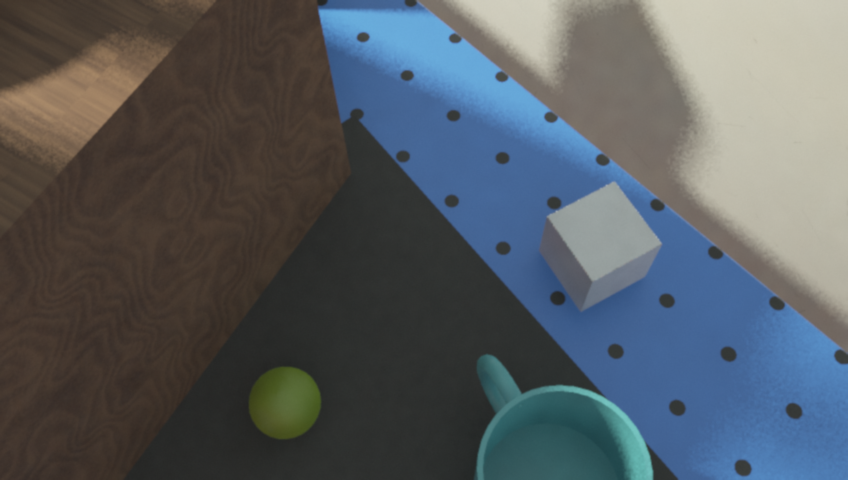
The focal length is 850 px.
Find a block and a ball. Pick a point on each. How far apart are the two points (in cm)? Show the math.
Block: at (598, 246), depth ≈ 52.2 cm
Ball: at (284, 402), depth ≈ 49.2 cm
Gap in the image plane ≈ 20.8 cm
Depth gap = 52.2 − 49.2 = 3.0 cm
Total distance = √(gap in the image plane² + depth gap²) = √(20.8² + 3.0²) = 21.0 cm
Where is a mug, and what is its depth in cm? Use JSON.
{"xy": [555, 434], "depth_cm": 51.8}
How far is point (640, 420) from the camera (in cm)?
52.6
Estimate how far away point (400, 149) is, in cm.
61.5
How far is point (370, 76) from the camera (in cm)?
64.4
